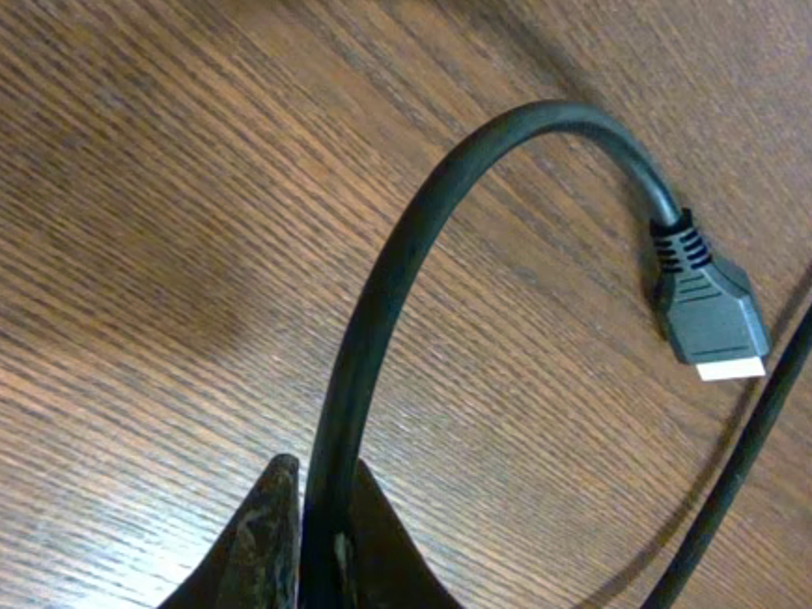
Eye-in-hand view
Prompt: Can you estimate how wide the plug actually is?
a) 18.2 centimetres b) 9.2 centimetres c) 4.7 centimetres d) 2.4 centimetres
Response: d

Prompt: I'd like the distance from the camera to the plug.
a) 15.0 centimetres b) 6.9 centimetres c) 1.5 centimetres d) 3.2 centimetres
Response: a

